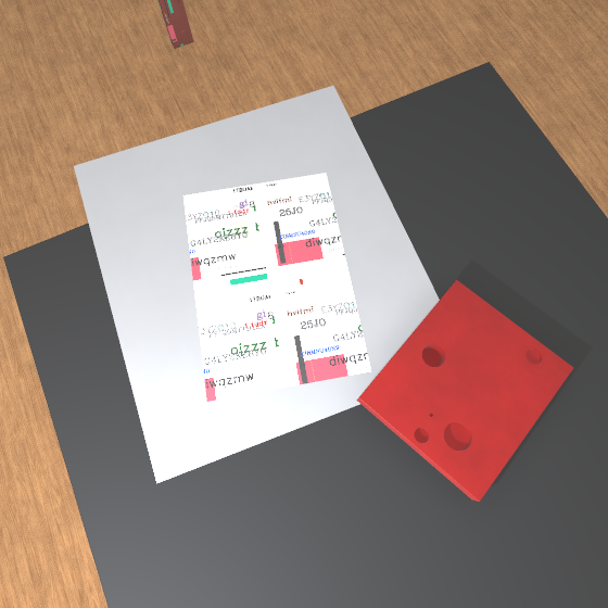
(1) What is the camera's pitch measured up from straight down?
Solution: About 18°.
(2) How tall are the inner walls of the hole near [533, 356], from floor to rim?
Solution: About 6 mm.
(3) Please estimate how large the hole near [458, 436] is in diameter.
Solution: About 33 mm.
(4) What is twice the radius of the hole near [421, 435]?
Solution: About 18 mm.
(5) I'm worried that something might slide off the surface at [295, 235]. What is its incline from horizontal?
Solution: About 0°.
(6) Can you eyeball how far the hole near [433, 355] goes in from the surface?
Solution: About 21 mm.
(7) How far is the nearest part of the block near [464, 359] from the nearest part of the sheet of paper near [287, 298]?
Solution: About 8 mm.
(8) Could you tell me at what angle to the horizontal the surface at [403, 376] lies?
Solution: About 0°.
